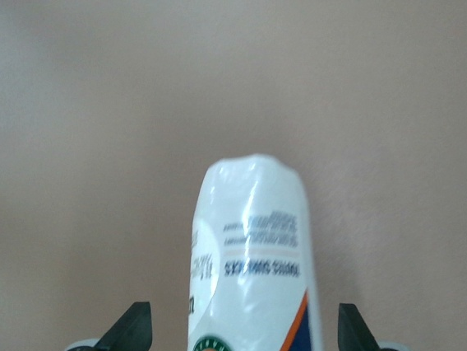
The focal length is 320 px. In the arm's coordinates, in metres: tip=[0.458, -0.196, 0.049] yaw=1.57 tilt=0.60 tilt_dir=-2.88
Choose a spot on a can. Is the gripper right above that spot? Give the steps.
Can: pixel (254, 272)
Spot straight below the gripper: (244, 322)
Error right in the picture ≈ 0.010 m
Error up in the picture ≈ 0.019 m
Picture right, in the arm's axes = (cos(yaw), sin(yaw)) = (cos(1.57), sin(1.57)) = (0.001, 1.000)
Picture up, in the arm's axes = (-sin(yaw), cos(yaw)) = (-1.000, 0.001)
Move = error right · picture right + error up · picture up = 0.010 · (0.001, 1.000) + 0.019 · (-1.000, 0.001) = (-0.019, 0.010) m
Goal = tip + move = (0.458, -0.196) + (-0.019, 0.010) = (0.439, -0.186) m
Distance to move = √((-0.019)² + 0.010²) = 0.021 m
Lined up (within 0.02 m)? 0.021 ≥ 0.02, so no
